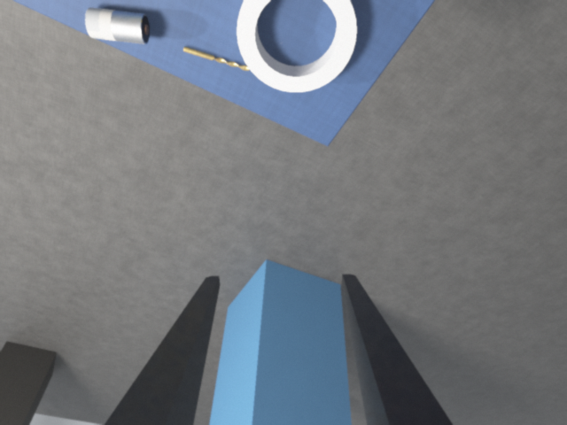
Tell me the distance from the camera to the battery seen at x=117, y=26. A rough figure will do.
approx. 0.3 m
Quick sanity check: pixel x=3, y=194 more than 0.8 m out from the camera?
yes
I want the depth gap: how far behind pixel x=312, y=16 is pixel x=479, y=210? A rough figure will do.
approx. 1.1 m
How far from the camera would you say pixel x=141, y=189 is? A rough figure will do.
approx. 1.5 m
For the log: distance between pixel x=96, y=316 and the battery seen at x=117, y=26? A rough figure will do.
approx. 2.2 m
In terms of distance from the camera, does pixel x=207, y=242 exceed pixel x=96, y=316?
no
